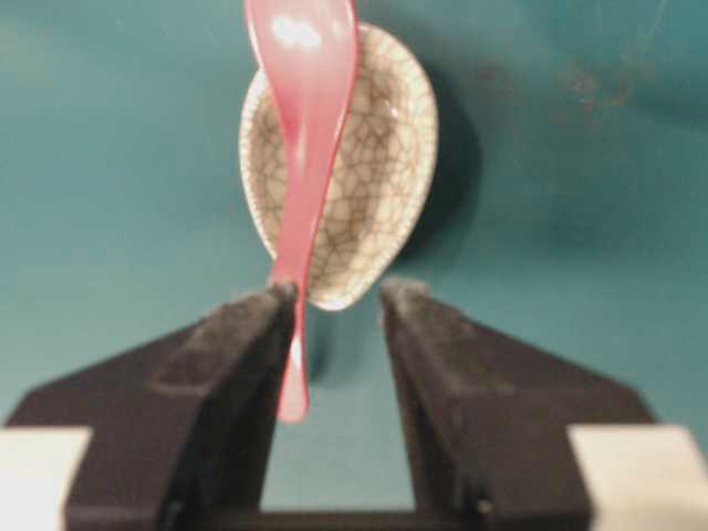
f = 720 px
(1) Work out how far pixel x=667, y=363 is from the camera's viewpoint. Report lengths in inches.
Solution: 9 in
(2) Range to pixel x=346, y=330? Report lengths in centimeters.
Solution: 25 cm
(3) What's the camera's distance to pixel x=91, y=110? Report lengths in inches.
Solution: 11 in
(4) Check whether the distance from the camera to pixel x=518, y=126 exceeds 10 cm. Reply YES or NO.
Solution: YES
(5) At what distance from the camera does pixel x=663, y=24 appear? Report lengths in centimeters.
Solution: 23 cm
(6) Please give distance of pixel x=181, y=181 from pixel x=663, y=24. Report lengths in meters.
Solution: 0.17 m
